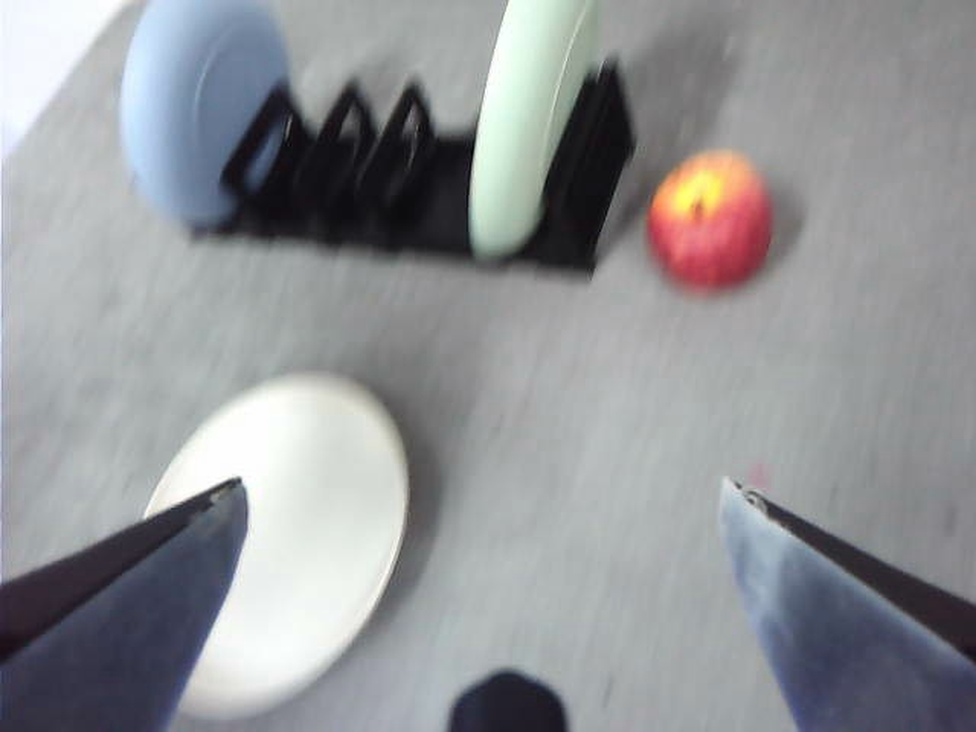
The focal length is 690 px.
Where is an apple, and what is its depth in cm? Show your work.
Location: (709, 217)
Edges: (648, 220), (770, 220)
Apparent size = 770 − 648 = 122 px
Real size ≈ 6.8 cm
Distance = focal length × real size / apparent size = 690 × 6.8 / 122 = 38.5 cm
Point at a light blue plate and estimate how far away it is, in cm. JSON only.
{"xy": [205, 61], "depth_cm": 48.5}
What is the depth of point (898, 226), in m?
0.415
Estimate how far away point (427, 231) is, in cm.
53.4
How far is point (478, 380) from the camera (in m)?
0.466
